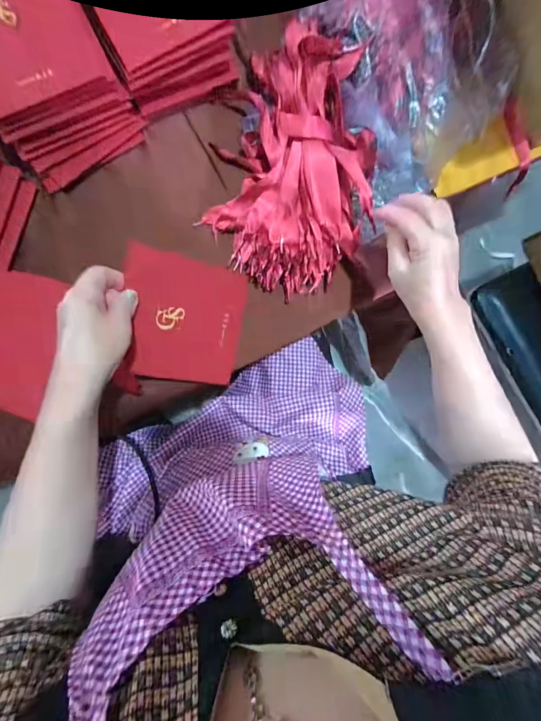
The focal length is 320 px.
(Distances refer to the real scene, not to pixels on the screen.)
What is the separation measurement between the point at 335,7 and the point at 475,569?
604mm

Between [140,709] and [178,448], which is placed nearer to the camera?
[140,709]

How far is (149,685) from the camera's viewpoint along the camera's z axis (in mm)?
171

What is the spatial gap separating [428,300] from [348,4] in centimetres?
38.5

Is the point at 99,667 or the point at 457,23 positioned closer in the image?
the point at 99,667

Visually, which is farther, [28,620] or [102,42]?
[102,42]

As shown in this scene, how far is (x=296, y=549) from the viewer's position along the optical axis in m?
0.231

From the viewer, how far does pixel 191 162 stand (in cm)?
43.8

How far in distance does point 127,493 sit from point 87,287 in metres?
0.270

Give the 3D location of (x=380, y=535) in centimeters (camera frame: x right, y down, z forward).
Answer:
(8.0, 12.7, 23.5)

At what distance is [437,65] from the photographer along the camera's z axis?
407 mm

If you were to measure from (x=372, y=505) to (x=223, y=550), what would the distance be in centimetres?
12.2

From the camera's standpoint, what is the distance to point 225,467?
38.1 cm

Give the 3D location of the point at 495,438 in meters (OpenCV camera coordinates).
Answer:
(0.233, 0.081, 0.334)

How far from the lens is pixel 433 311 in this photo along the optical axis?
0.332m

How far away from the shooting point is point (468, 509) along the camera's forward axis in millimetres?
242

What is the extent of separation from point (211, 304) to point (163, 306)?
0.056 meters

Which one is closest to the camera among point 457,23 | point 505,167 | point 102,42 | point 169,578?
point 169,578

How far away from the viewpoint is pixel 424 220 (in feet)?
1.028

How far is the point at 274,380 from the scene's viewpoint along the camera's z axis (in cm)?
47.8

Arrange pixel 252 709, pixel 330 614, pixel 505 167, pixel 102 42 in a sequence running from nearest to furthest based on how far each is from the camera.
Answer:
pixel 252 709, pixel 330 614, pixel 102 42, pixel 505 167

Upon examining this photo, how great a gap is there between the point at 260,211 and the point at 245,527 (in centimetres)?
34.6

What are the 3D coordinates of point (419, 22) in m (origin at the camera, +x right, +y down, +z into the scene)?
(0.185, -0.420, 0.400)
